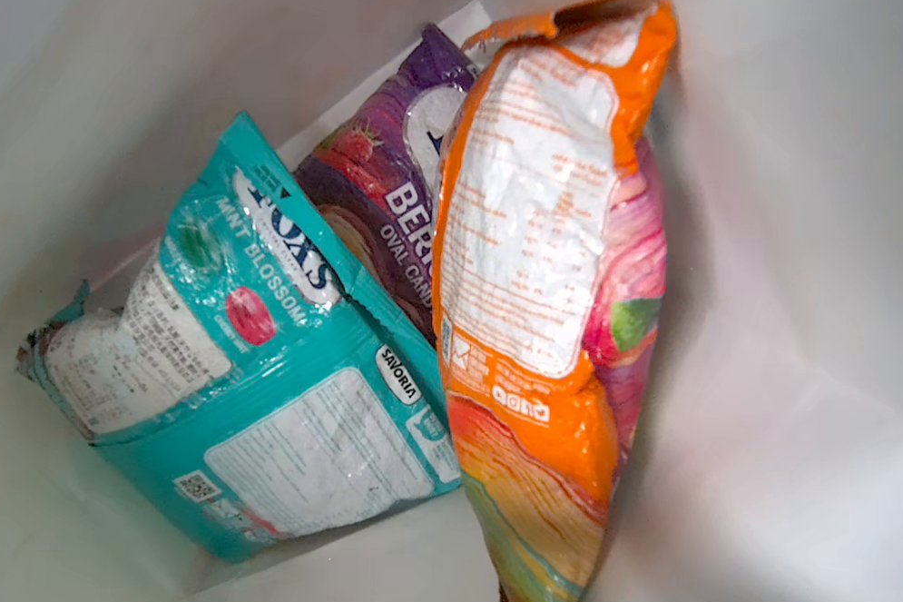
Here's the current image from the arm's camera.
Which way should I push the orange packet @ (550, 265) to get it farther from the teal packet @ (253, 389): right or left, from the camera's view? Format: JSON
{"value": "right"}

Suppose the orange packet @ (550, 265) leans over sideways onto the teal packet @ (253, 389). Which side of the orange packet @ (550, 265) should be propped, right or left, camera's view? Format: JSON
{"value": "left"}

Is `depth(the teal packet @ (253, 389)) - depth(the orange packet @ (550, 265))` positive or negative? Format: JSON
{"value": "positive"}

If a grayscale depth render shows close things white and distant things black, which would be whiter, the teal packet @ (253, 389) or the orange packet @ (550, 265)? Format: JSON
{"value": "the orange packet"}

